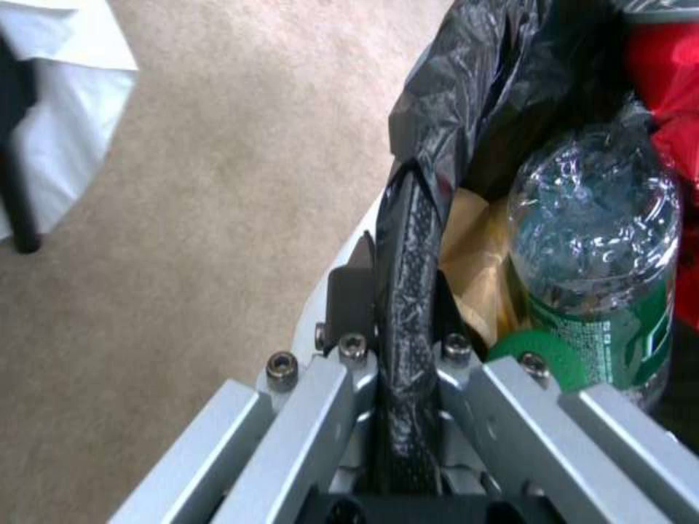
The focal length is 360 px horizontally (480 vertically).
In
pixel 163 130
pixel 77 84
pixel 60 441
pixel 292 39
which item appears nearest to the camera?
pixel 77 84

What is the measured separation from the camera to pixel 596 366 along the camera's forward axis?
0.453ft

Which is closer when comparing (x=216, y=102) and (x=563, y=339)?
(x=563, y=339)

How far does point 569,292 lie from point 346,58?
36.44 inches

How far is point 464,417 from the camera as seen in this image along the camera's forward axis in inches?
3.44

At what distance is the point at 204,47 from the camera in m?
0.718

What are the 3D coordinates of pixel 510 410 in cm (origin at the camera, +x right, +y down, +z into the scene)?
(3.3, 2.3, 7.3)

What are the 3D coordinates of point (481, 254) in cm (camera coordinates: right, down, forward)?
(6.4, -0.3, 17.0)

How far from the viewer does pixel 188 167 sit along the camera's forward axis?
0.612 metres

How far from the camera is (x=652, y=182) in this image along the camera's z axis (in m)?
0.129

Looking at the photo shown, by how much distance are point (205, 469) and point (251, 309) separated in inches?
21.09

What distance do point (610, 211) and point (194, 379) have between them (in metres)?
0.512

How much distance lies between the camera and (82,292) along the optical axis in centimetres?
47.5

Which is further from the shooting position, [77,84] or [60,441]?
[60,441]

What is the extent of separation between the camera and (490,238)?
0.562 ft

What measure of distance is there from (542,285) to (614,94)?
65 mm

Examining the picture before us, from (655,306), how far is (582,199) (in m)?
0.040

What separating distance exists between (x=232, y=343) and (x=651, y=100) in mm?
531

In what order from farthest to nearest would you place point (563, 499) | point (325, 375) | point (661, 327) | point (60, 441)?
1. point (60, 441)
2. point (661, 327)
3. point (325, 375)
4. point (563, 499)

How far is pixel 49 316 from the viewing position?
1.472 ft

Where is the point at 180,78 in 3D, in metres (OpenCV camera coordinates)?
(-0.316, -0.260, 0.664)

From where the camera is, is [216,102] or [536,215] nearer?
[536,215]

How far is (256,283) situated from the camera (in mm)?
602
